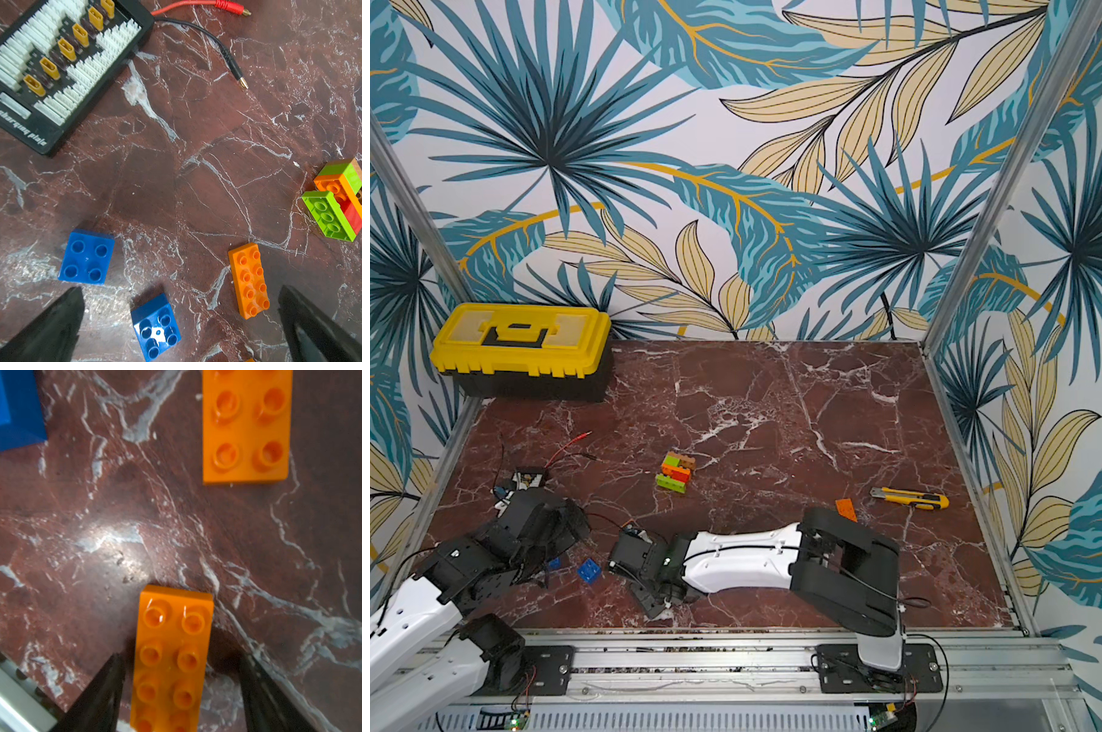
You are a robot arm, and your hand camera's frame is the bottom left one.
Query: distance from camera to the orange brick near (174, 636)? Use cm.
Result: Approx. 8.8 cm
Query: In the image from the wrist camera, what shift lines the gripper up on the orange brick near (174, 636)? Use cm.
Result: 0.3 cm left, 1.7 cm up
